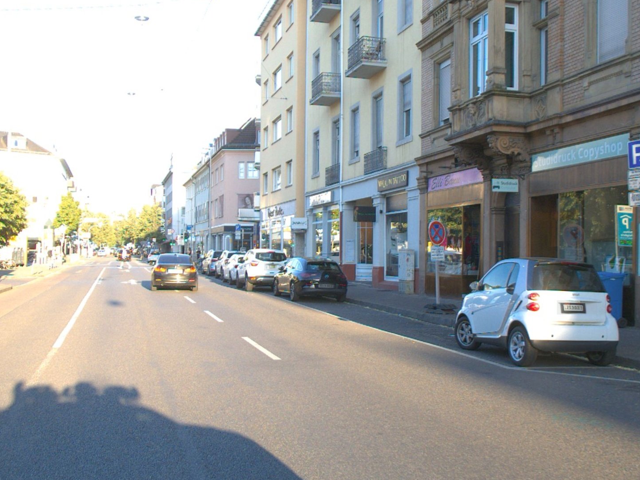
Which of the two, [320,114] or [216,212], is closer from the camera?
[320,114]

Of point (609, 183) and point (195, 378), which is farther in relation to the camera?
point (609, 183)

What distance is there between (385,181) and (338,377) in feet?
64.1

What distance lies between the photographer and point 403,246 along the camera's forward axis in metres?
29.0

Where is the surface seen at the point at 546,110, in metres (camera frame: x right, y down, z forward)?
(5.58, -3.04, 17.65)

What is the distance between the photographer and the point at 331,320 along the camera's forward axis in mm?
17325

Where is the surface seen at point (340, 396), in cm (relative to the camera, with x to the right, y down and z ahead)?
(23, 164, 788)

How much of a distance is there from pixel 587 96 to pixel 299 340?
849cm

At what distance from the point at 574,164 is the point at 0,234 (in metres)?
43.8

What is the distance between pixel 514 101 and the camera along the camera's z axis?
18142 mm

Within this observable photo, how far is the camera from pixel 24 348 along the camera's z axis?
38.5 feet

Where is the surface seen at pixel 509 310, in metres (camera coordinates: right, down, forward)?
(2.93, 1.05, 11.12)

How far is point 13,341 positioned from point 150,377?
16.3ft

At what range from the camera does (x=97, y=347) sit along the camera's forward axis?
1180cm

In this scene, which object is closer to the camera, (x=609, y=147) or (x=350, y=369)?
(x=350, y=369)

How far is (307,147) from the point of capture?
1577 inches

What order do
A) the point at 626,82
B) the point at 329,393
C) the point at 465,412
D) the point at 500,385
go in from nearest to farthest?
1. the point at 465,412
2. the point at 329,393
3. the point at 500,385
4. the point at 626,82

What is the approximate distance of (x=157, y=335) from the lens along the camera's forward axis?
13260mm

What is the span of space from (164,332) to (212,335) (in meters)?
1.02

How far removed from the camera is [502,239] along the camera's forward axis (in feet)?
65.4

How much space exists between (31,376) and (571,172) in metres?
12.4

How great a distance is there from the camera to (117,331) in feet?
45.9

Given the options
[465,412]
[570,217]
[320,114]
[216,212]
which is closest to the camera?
[465,412]
